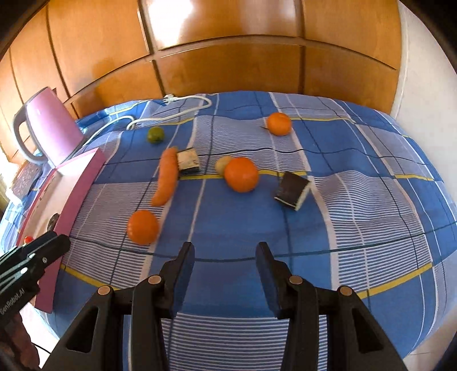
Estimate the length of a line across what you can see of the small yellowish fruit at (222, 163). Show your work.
True size ≈ 2.5 cm
Edge pixels: (217, 173), (227, 155)
Size in the image = sqrt((227 - 217)^2 + (173 - 155)^2) = 21 px
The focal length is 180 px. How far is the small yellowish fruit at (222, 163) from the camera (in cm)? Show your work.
Distance from the camera = focal length * true size / size in the image = 180 * 2.5 / 21 = 21.4 cm
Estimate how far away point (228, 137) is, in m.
0.270
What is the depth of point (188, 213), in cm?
18.7
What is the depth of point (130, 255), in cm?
15.8
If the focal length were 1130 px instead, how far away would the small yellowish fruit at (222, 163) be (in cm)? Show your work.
Distance from the camera = focal length * true size / size in the image = 1130 * 2.5 / 21 = 134.5 cm
